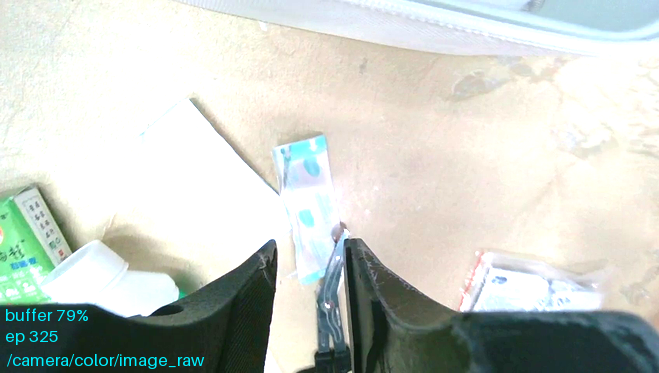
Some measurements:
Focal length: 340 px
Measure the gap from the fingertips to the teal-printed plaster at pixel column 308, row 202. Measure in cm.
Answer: 4.2 cm
